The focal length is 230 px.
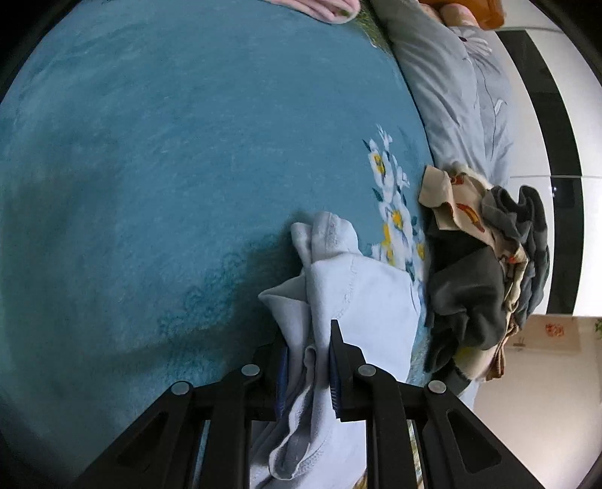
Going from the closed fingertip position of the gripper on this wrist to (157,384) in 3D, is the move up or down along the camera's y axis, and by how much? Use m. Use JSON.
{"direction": "down", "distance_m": 0.027}

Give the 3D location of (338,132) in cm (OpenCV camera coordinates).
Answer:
(2.8, -10.8, 17.3)

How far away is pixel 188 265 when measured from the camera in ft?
0.337

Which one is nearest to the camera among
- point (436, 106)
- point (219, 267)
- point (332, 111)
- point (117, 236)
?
point (117, 236)

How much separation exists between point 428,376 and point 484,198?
26.8cm

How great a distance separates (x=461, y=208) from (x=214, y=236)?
0.931ft

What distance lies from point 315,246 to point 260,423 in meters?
0.103

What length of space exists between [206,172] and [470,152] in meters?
0.513

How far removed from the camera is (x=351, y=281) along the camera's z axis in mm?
131

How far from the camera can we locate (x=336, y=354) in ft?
0.281

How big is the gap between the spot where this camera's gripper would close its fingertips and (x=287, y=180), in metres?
0.088

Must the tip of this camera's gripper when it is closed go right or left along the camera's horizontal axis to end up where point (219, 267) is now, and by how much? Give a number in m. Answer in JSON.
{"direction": "left", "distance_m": 0.044}

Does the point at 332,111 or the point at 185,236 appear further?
the point at 332,111

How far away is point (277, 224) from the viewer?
0.448ft

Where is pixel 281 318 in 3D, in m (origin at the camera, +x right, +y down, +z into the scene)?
(-0.011, 0.026, 0.103)

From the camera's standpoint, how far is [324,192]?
16.1 centimetres

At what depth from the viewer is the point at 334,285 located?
118 mm

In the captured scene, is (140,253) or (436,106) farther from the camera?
(436,106)

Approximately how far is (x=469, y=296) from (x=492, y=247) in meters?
0.071

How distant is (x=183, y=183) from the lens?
10.0 cm

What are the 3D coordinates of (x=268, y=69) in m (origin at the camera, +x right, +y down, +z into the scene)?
(-0.028, -0.144, 0.128)

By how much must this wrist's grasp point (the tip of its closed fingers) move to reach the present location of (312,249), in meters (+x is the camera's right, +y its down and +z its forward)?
(0.004, -0.041, 0.001)

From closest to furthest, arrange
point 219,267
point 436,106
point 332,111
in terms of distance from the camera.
point 219,267
point 332,111
point 436,106

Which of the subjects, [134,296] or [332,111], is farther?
[332,111]

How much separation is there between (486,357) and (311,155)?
38.4 cm

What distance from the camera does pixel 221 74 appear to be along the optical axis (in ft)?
0.346

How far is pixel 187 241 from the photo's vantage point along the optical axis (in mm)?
103
